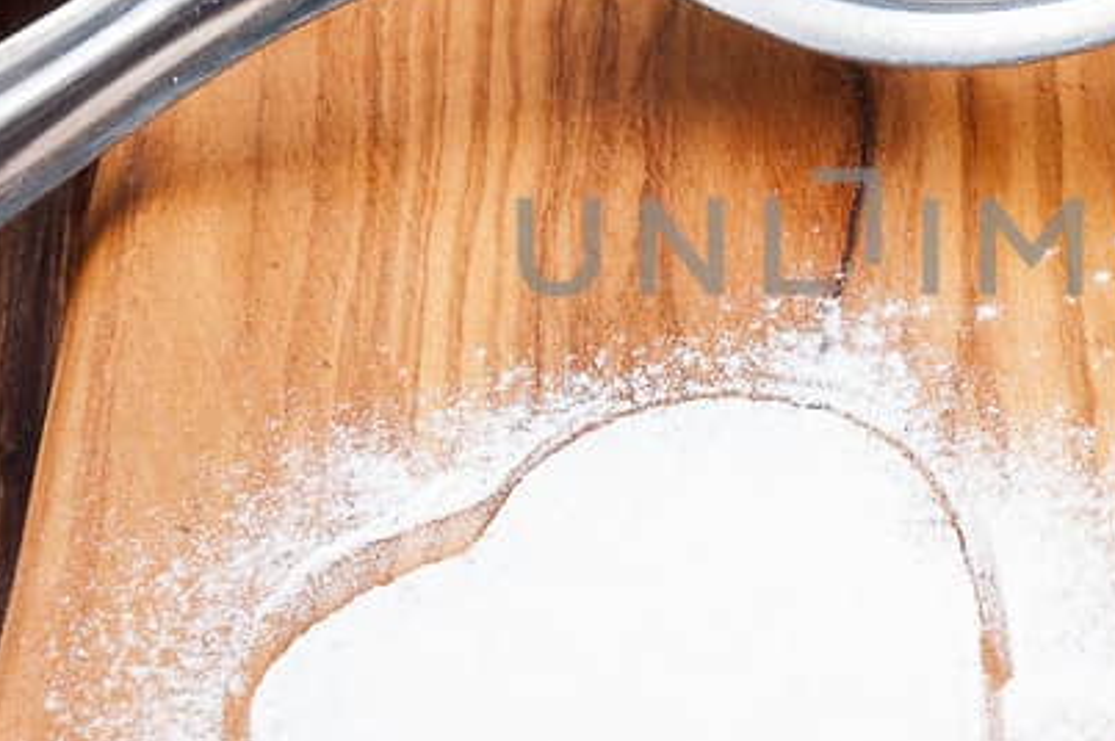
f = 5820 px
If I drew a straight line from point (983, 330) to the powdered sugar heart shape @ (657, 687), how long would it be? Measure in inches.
Approximately 1.7 inches.
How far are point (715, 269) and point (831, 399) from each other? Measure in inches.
Approximately 0.6 inches.
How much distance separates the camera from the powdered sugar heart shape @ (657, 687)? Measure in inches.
The depth is 16.3 inches.
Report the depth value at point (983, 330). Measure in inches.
Approximately 17.3 inches.
